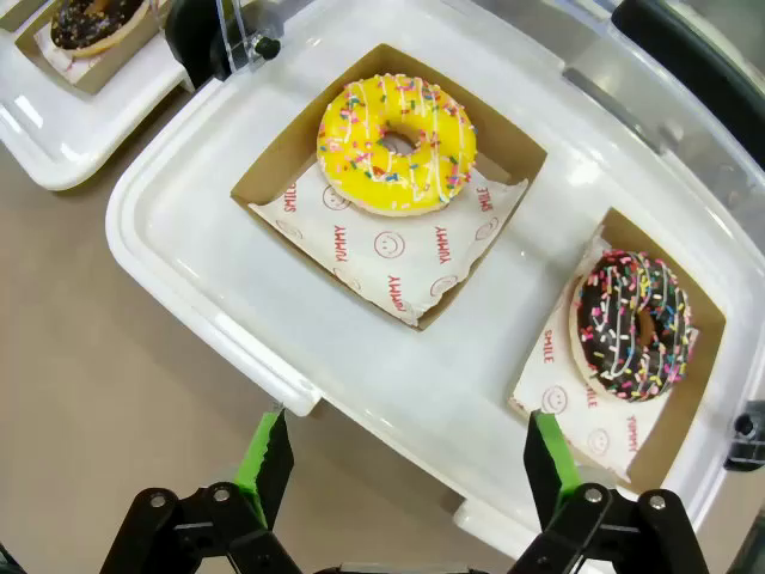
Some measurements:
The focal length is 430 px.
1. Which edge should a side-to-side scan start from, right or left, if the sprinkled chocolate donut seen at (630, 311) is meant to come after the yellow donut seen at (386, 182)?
Left.
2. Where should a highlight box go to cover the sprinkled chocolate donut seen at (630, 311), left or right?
Right.
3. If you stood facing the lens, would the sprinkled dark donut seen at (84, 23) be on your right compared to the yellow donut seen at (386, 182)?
Yes.
